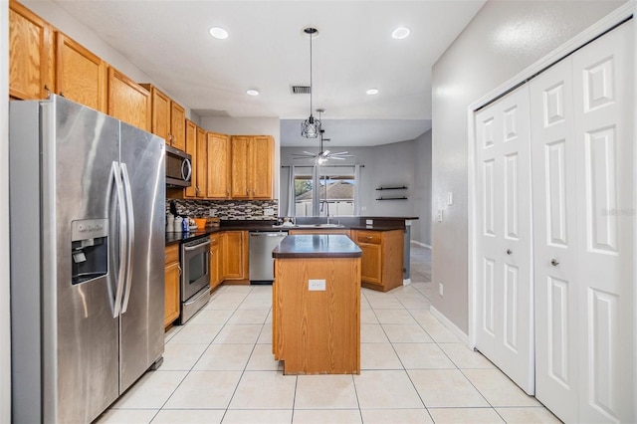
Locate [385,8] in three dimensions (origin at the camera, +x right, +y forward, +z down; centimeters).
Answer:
(53, 228, -161)

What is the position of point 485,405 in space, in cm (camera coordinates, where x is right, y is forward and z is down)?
(100, 173, 116)

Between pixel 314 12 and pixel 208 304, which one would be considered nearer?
pixel 314 12

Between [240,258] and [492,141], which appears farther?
[240,258]

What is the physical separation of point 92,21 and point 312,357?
128 inches

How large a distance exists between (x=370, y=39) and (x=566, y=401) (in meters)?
3.00

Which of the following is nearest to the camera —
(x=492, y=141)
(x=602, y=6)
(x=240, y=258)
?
(x=602, y=6)

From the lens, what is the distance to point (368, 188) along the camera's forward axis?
905cm

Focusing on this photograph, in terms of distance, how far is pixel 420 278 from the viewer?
486 centimetres

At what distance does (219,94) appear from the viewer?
4.03m

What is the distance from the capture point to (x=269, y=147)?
15.5 ft

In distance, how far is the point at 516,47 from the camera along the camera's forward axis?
1901mm

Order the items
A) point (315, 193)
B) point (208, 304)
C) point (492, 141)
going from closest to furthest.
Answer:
point (492, 141) → point (208, 304) → point (315, 193)

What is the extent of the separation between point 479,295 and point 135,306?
2.55 metres

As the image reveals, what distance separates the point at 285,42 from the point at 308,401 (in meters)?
2.97

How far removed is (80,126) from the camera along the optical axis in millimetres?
1458

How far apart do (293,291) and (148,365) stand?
3.73 feet

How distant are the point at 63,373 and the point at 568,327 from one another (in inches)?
101

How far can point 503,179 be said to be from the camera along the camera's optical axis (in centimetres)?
207

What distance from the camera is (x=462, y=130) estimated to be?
102 inches

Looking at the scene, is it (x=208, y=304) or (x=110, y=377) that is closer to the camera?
(x=110, y=377)

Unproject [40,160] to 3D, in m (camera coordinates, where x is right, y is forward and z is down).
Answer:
(-1.30, 1.34, -0.24)

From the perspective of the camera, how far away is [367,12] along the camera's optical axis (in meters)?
2.33
